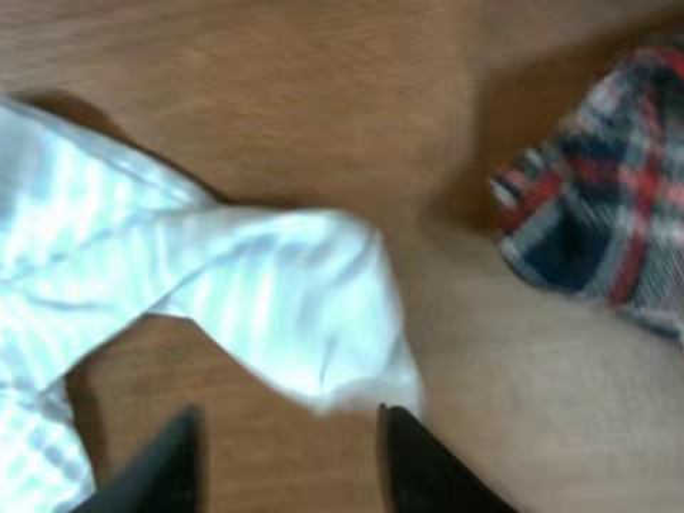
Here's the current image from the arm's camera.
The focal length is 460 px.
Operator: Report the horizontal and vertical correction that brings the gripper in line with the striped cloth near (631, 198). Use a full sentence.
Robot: To line the gripper up with the striped cloth near (631, 198), it should move 9.3 cm to the right and 3.2 cm up.
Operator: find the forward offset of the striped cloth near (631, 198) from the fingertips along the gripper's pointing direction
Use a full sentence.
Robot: The gripper's remaining advance to be level with the striped cloth near (631, 198) is 5.4 cm.
